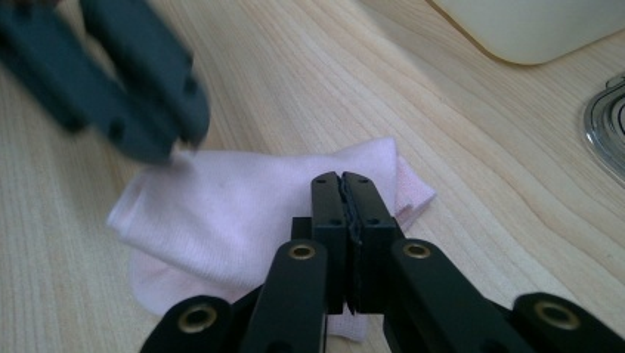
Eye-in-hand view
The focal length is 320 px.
Seen from the camera, the surface at (497,175) lies at a depth of 0.140 m.
With the surface at (523,232) set to zero depth, the surface at (250,68) sits at 0.037 m.
The depth of the cloth seen at (237,214) is 0.092 m.
Of the surface at (424,254) and the surface at (349,81), the more remote from the camera is the surface at (349,81).
The distance between the lens and the surface at (101,90) is 0.065 m.
In camera coordinates, the surface at (439,234) has a depth of 0.126 m.
The straight-line distance between the surface at (250,68) and the cloth seen at (237,214) is 0.099 m.
